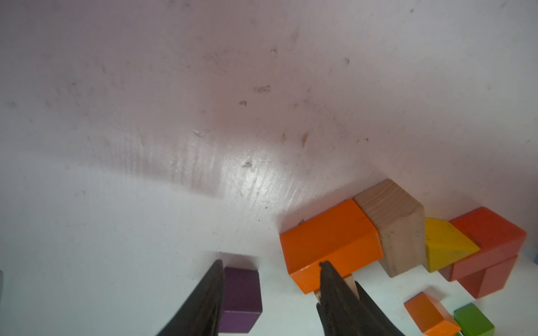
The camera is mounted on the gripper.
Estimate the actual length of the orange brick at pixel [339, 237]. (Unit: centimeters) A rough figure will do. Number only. 6
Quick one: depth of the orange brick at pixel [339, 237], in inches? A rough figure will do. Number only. 5
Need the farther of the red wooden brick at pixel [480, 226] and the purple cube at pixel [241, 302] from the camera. red wooden brick
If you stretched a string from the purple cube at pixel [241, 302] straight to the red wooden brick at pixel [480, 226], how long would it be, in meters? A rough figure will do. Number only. 0.20
